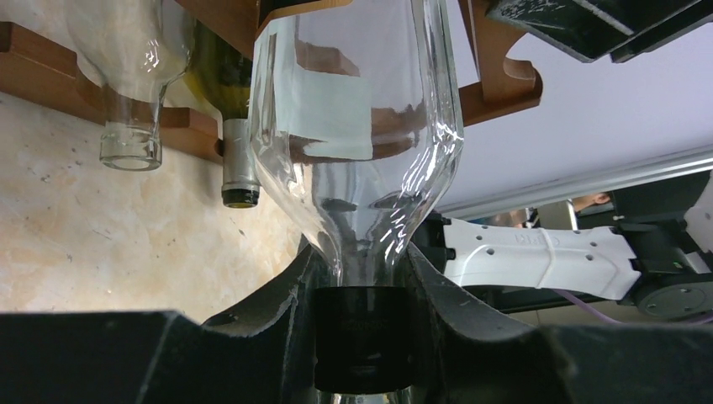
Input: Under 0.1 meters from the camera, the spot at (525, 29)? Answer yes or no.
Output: no
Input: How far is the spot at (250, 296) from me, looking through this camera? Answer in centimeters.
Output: Approximately 9.0 centimeters.
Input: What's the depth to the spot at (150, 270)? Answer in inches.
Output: Estimated at 9.2 inches.
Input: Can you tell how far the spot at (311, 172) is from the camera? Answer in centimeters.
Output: Looks like 10.4 centimeters.
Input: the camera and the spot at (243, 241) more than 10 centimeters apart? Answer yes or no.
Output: yes
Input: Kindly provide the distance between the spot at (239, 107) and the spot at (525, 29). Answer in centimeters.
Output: 20.5 centimeters or so.
